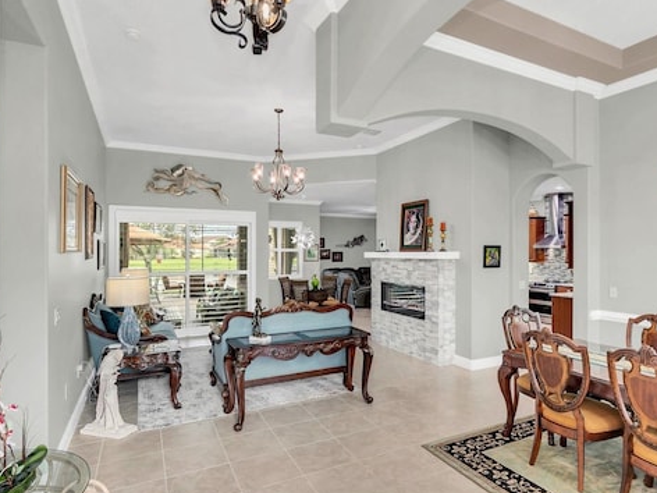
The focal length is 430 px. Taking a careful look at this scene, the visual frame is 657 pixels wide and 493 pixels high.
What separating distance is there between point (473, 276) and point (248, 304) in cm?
420

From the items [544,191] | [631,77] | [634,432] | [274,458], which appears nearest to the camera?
[634,432]

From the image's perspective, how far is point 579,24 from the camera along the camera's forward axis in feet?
12.0

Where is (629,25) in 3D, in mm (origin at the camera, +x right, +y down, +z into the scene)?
(2702, -1977, 3635)

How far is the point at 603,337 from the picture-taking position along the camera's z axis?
15.0 feet

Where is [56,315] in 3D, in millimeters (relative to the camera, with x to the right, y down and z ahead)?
(-1858, 476, 3097)

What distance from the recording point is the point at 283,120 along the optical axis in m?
5.88

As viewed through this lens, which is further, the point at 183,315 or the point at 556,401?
the point at 183,315

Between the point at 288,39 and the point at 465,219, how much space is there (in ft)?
10.5

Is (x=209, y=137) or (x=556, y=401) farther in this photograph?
(x=209, y=137)

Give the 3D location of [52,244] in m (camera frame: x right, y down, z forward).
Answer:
(-1.81, -0.01, 2.98)

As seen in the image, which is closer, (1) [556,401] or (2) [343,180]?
(1) [556,401]

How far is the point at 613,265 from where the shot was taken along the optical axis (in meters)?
4.50

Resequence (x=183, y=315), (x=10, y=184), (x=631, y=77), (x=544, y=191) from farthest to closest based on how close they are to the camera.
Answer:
(x=544, y=191)
(x=183, y=315)
(x=631, y=77)
(x=10, y=184)

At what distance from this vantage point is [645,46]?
12.9 ft

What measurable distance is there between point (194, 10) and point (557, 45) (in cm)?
315

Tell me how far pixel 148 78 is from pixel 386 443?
427 centimetres

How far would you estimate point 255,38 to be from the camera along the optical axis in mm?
2173

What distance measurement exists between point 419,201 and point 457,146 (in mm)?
1035

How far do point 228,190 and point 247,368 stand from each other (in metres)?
4.24

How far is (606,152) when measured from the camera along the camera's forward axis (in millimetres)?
4561

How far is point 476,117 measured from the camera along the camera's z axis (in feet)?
13.5

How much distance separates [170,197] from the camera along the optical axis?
7.44 meters
